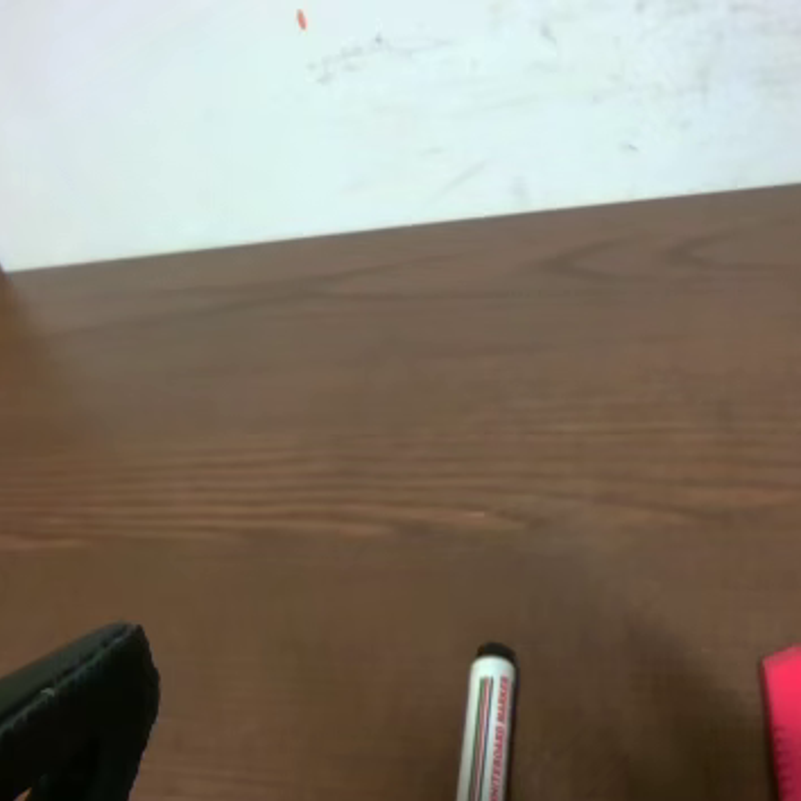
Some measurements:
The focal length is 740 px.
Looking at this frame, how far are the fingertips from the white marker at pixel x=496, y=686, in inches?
6.6 in.

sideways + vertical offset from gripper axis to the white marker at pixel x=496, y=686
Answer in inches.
0.1 in right and 4.9 in down.

